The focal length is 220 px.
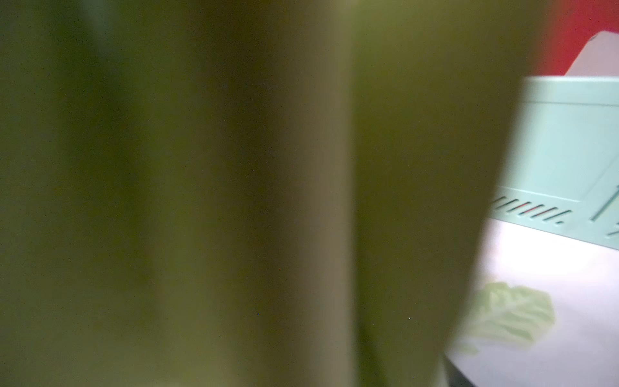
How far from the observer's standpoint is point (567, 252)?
0.436ft

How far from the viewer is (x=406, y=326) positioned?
6.3 cm

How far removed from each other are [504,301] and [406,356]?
80 millimetres

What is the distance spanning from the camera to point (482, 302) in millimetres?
118

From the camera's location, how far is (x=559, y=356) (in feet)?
0.321

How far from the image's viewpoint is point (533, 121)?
12.3 cm

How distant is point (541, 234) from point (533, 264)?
29 millimetres

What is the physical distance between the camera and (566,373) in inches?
3.68

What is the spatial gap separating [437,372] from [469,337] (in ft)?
0.198

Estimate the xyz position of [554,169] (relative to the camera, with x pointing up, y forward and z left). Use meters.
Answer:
(0.018, 0.129, -0.144)

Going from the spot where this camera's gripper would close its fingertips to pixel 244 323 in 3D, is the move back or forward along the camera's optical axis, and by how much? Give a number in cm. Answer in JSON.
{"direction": "back", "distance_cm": 4.5}

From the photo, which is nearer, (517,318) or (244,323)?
(244,323)

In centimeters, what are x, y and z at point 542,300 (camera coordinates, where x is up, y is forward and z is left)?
(-4.9, 11.5, -12.2)

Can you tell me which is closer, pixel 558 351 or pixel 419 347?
pixel 419 347

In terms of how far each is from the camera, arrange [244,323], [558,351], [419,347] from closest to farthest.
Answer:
1. [244,323]
2. [419,347]
3. [558,351]

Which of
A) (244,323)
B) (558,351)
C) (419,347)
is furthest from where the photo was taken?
(558,351)

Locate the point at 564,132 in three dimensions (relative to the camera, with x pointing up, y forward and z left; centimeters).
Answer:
(3.5, 11.8, -13.8)

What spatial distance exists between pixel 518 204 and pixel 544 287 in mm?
53

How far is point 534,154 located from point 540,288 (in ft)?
0.238

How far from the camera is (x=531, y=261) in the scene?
0.131 meters

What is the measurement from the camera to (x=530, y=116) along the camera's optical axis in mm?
123

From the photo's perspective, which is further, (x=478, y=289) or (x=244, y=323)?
(x=478, y=289)

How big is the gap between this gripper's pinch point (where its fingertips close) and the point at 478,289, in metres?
0.098

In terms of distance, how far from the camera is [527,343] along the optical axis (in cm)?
10.3

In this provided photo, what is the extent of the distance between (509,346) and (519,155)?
0.103m

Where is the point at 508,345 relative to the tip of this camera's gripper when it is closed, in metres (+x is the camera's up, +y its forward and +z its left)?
(-0.014, 0.008, -0.093)
